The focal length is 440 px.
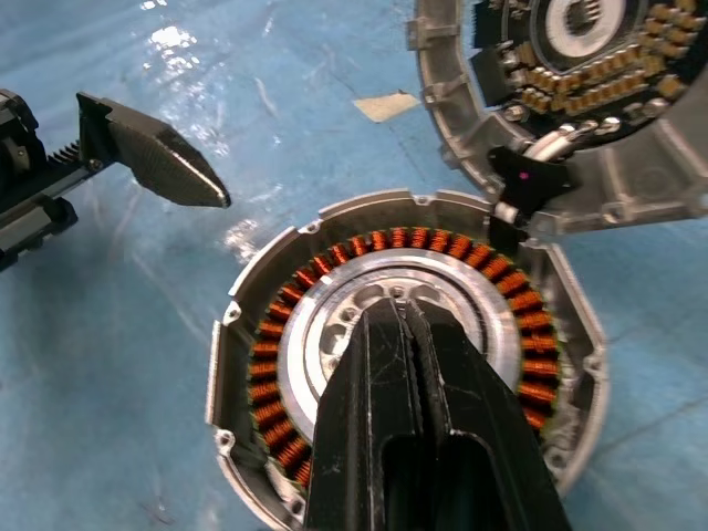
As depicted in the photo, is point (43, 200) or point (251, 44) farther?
point (251, 44)

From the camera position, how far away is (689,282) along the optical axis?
0.429 feet

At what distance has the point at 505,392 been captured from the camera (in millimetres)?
67

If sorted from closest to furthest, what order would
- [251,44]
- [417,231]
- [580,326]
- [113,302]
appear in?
[580,326], [417,231], [113,302], [251,44]

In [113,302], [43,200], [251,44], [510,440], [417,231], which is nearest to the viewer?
[510,440]

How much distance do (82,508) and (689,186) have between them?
188mm

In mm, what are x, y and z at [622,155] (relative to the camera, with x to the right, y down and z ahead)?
(56, -23, 89)

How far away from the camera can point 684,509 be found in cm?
10.4

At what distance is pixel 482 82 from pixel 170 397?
0.14 metres

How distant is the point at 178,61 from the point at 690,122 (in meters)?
0.32

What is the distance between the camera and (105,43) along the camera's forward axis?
370 millimetres

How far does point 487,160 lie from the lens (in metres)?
0.12

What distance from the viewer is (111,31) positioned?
1.257 ft

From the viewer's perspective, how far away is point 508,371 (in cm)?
10.0

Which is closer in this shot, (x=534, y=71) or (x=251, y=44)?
(x=534, y=71)

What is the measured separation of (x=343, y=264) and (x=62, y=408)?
0.422ft

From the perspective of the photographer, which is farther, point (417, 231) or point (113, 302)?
point (113, 302)

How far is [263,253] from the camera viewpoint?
12.5 centimetres

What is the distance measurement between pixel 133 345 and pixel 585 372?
6.28 inches

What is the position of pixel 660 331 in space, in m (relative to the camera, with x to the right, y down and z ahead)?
(0.090, 0.019, 0.126)

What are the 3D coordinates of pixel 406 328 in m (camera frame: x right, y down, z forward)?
(0.011, 0.012, 0.087)

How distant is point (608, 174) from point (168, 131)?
0.13 meters

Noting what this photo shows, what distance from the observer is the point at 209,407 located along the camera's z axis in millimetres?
101
